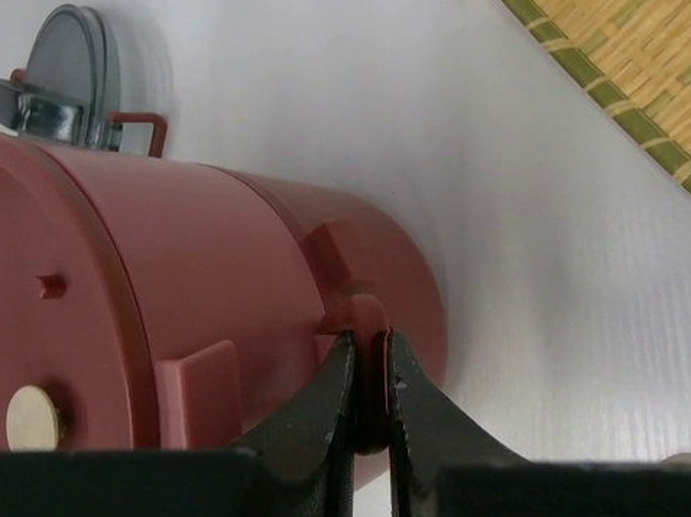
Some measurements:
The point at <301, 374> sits 14.6cm from the camera.
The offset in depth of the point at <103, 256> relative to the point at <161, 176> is -2.6cm.
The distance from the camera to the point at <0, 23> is 49.1cm.
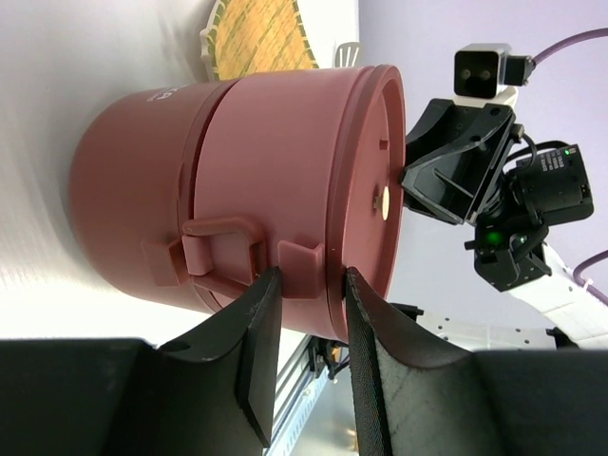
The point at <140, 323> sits 26.7cm from the camera.
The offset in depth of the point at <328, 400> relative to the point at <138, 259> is 48.7cm.
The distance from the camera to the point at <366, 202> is 20.5cm.
